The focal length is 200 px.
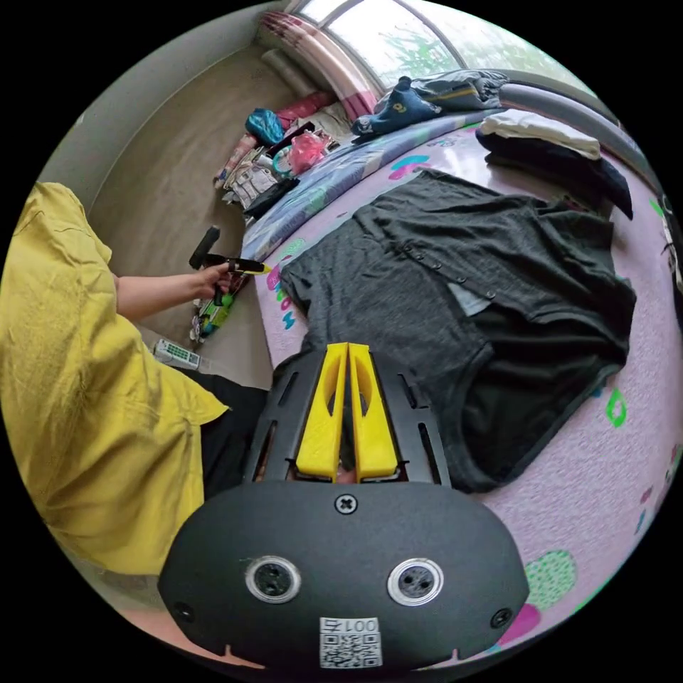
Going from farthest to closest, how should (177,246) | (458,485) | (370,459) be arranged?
(177,246) → (458,485) → (370,459)

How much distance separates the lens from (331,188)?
1.867 ft

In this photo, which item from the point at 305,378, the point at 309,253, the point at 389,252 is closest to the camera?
the point at 305,378

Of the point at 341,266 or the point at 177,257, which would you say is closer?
the point at 341,266

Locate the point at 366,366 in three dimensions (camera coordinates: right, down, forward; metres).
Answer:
(0.011, 0.010, 0.099)

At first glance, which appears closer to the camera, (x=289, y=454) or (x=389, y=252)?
(x=289, y=454)

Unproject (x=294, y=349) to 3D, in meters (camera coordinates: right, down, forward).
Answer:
(-0.094, 0.004, 0.369)

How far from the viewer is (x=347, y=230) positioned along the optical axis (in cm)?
44.2

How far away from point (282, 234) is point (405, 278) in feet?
1.821

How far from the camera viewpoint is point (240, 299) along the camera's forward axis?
2486 mm

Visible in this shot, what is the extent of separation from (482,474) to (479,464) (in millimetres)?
11

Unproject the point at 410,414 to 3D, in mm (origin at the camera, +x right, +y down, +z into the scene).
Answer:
(26, 26, 74)

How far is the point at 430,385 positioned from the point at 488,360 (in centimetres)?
6.9

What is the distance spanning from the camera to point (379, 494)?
0.149ft

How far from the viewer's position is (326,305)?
353 millimetres

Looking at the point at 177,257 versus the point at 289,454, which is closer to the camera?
the point at 289,454

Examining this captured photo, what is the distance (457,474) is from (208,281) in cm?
56.2

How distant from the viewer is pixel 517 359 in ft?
0.539

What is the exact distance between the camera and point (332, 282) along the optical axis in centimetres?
37.6

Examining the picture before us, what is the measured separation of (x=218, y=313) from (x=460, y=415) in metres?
2.972

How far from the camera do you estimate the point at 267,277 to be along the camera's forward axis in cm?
58.9

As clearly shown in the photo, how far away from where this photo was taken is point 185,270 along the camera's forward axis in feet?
7.556

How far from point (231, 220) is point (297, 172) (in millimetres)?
1666
